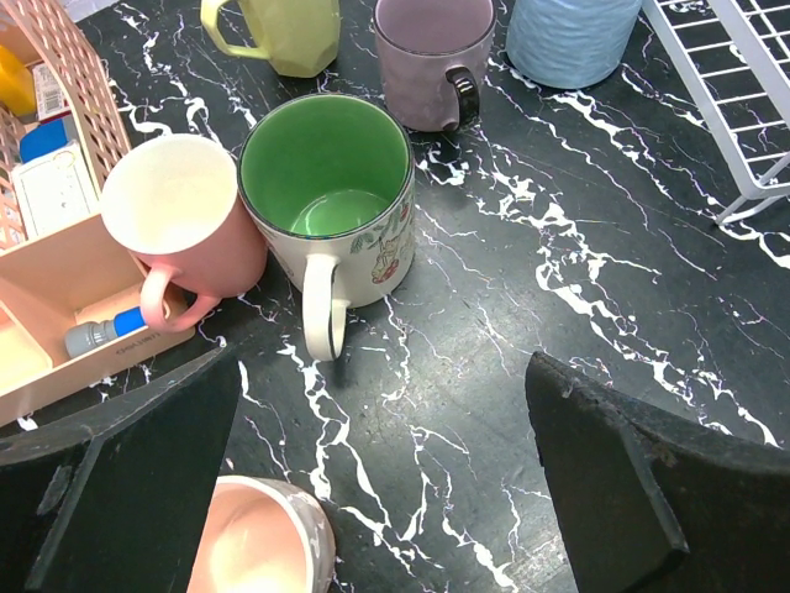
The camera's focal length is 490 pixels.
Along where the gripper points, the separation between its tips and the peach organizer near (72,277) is 14.3 centimetres.
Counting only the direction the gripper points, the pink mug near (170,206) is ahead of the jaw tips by 15.1 centimetres.
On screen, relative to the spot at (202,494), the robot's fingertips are higher.
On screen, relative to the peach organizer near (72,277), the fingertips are lower.
